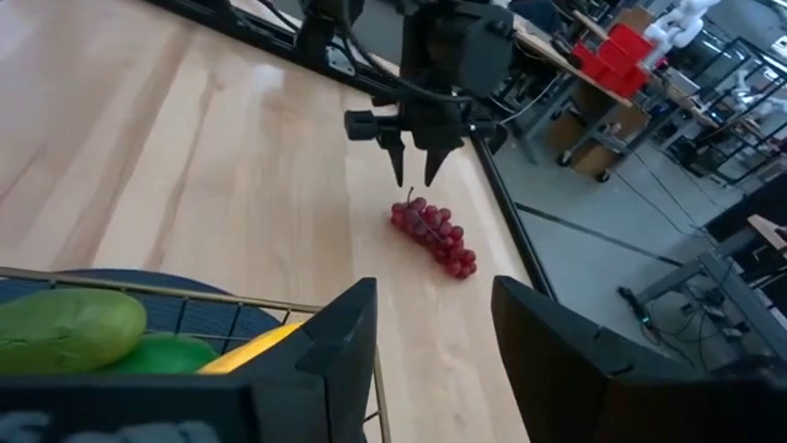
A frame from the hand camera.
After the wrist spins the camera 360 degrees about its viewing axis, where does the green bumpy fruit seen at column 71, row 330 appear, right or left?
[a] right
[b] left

b

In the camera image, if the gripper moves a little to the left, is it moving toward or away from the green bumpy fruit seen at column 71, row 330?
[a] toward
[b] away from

a

